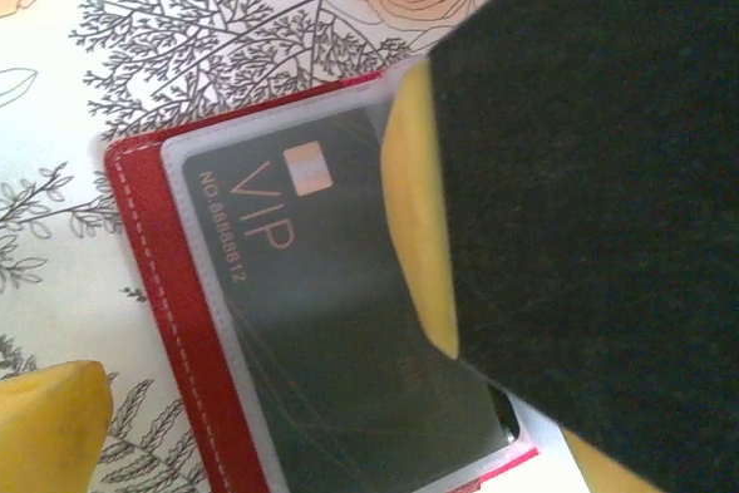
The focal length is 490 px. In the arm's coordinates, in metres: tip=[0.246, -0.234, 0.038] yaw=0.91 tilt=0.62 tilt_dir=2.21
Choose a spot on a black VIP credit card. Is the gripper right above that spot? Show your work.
Black VIP credit card: at (314, 328)
Spot straight below the gripper: (338, 366)
Error right in the image ≈ -0.005 m
Error up in the image ≈ 0.009 m
Image right, in the arm's axes = (cos(yaw), sin(yaw)) = (cos(0.91), sin(0.91)) = (0.614, 0.790)
Image up, in the arm's axes = (-sin(yaw), cos(yaw)) = (-0.790, 0.614)
Move = error right × image right + error up × image up = -0.005 × (0.614, 0.790) + 0.009 × (-0.790, 0.614) = (-0.010, 0.002) m
Target = tip + move = (0.246, -0.234) + (-0.010, 0.002) = (0.236, -0.232) m
Length of the move = √((-0.010)² + 0.002²) = 0.010 m
Lined up (within 0.02 m)? 0.010 < 0.02, so yes
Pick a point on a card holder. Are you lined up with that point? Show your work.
Card holder: at (176, 315)
Spot straight below the gripper: (338, 366)
Error right in the image ≈ -0.036 m
Error up in the image ≈ 0.012 m
Image right, in the arm's axes = (cos(yaw), sin(yaw)) = (cos(0.91), sin(0.91)) = (0.614, 0.790)
Image up, in the arm's axes = (-sin(yaw), cos(yaw)) = (-0.790, 0.614)
Move = error right × image right + error up × image up = -0.036 × (0.614, 0.790) + 0.012 × (-0.790, 0.614) = (-0.032, -0.021) m
Target = tip + move = (0.246, -0.234) + (-0.032, -0.021) = (0.214, -0.255) m
Length of the move = √((-0.032)² + (-0.021)²) = 0.038 m
Lined up (within 0.02 m)? 0.038 ≥ 0.02, so no
